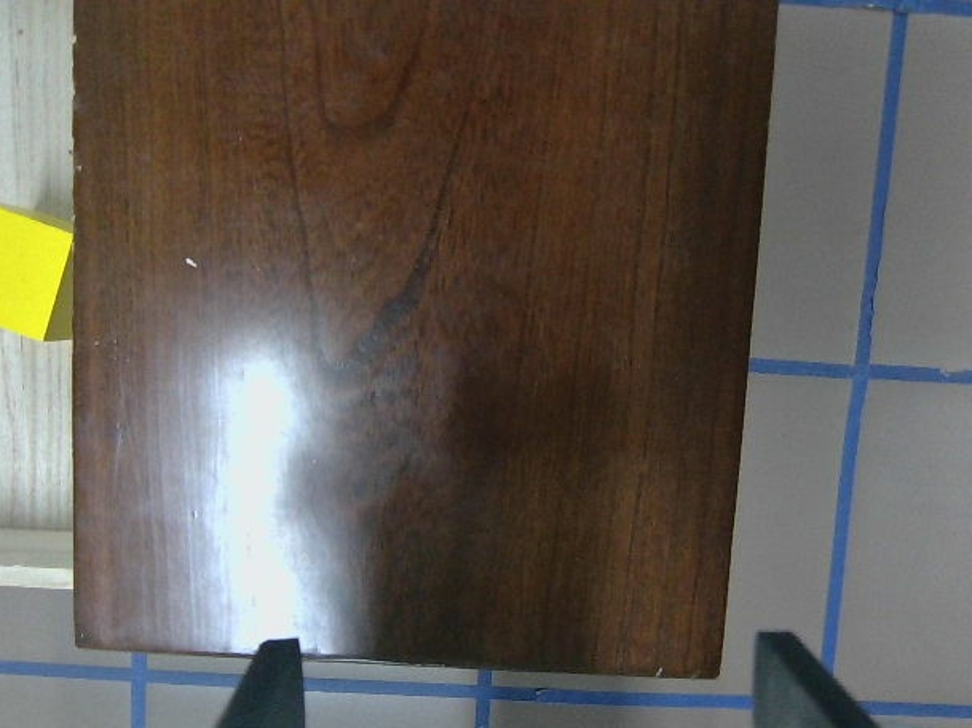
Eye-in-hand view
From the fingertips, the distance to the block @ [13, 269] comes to 11.2 inches.
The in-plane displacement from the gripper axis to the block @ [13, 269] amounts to 8.3 inches to the left and 3.5 inches up.
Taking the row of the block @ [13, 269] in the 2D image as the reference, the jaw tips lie below it.
